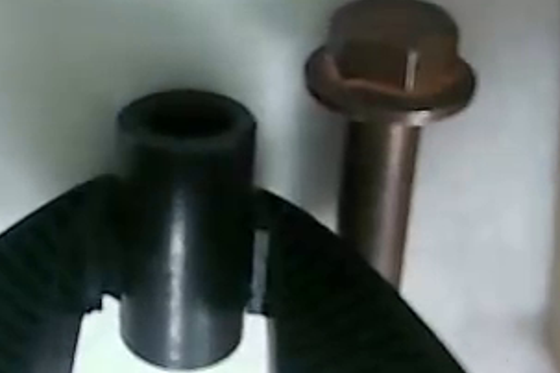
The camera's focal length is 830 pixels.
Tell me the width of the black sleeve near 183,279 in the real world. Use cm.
1.8 centimeters

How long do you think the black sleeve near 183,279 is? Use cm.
4.4 centimeters

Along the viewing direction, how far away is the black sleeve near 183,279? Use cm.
12.3 centimeters

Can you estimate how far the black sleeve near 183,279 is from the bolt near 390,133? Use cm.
3.7 centimeters

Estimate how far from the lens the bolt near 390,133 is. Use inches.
4.8 inches

